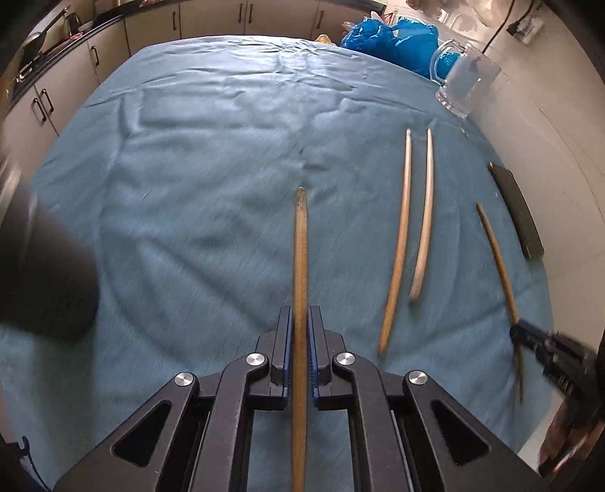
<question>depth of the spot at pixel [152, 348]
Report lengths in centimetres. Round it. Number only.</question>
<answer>10</answer>
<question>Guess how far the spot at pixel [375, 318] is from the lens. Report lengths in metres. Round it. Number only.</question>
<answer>0.14</answer>
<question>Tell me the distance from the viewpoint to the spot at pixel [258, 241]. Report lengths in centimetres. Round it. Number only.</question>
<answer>14</answer>
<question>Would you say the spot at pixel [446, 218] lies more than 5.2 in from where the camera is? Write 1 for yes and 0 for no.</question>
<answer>1</answer>
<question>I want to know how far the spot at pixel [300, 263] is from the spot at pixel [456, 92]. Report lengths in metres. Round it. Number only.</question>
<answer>0.45</answer>
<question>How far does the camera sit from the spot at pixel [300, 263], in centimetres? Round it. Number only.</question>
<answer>14</answer>
